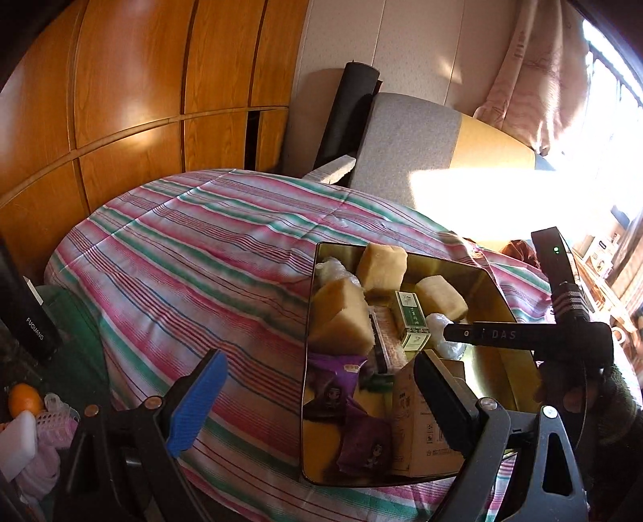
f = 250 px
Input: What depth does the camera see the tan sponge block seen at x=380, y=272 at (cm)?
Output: About 29.7 centimeters
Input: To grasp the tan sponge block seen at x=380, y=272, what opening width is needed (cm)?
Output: About 6.2 centimeters
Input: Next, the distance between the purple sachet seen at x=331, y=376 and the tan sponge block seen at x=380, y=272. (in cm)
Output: About 15.1 centimeters
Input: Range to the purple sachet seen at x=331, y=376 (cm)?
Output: About 19.4 centimeters
